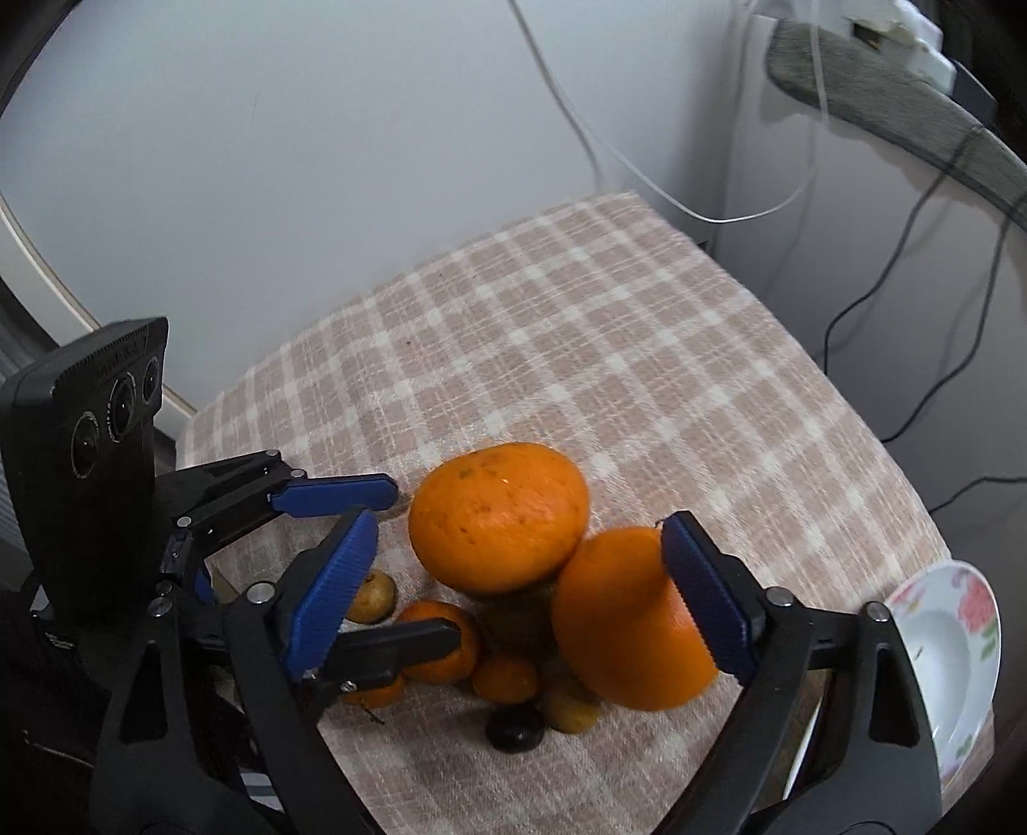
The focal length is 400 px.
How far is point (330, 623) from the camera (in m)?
0.07
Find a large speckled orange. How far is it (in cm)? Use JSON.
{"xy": [497, 517], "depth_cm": 12.3}
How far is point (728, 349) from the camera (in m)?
0.21
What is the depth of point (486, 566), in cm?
12.3
